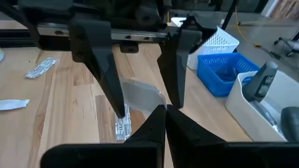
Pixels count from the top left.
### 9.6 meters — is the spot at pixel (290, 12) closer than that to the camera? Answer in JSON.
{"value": true}

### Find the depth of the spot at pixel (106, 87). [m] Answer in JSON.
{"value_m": 0.122}

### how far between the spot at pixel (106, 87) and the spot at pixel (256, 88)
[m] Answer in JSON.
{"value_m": 0.320}

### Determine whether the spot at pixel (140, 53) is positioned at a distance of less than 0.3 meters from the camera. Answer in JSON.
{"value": false}

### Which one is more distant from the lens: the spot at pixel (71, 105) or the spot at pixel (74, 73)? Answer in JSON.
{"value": "spot at pixel (74, 73)"}

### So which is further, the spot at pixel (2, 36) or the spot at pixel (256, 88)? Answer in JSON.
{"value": "spot at pixel (2, 36)"}

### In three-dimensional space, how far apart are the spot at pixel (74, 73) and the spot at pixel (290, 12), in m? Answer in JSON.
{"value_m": 6.130}

